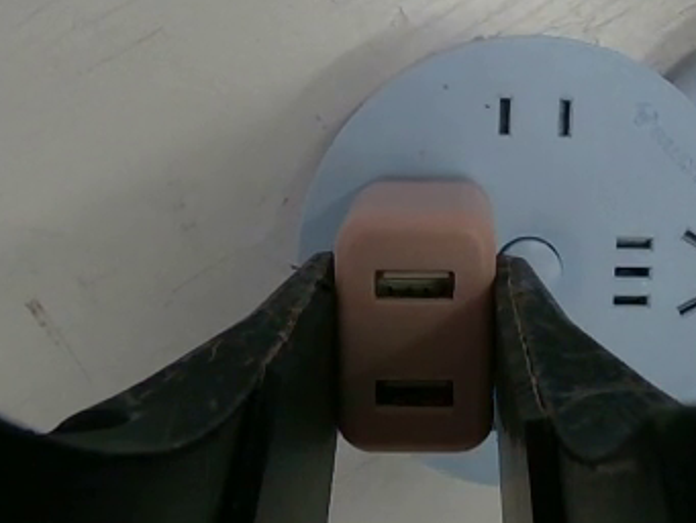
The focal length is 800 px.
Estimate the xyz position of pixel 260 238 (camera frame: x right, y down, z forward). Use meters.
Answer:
(-0.021, -0.006, 0.204)

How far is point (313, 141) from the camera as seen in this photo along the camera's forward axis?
0.648 feet

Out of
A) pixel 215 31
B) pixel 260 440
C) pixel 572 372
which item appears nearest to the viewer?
pixel 260 440

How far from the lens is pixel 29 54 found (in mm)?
199

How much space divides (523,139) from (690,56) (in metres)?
0.052

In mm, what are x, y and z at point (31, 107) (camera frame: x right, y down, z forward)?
(-76, -38, 202)

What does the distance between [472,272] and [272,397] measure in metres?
0.052

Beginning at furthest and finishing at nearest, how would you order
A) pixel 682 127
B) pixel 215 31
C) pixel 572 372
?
pixel 215 31
pixel 682 127
pixel 572 372

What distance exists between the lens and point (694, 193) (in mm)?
169

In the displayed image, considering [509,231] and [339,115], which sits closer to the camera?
[509,231]

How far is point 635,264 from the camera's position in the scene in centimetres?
17.3

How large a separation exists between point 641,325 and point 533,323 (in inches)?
3.15

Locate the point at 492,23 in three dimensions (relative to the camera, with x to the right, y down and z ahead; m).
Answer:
(0.035, -0.057, 0.187)

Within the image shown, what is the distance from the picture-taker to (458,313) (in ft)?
0.365

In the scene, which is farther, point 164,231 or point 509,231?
point 164,231

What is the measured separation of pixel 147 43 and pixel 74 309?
0.069m

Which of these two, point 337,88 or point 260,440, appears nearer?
point 260,440

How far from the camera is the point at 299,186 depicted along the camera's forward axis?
7.88 inches

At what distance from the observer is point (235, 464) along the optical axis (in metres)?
0.045

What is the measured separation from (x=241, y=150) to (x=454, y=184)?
0.061 metres

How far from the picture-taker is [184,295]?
0.209 metres

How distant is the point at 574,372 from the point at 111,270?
14.7cm

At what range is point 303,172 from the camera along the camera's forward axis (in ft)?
0.654
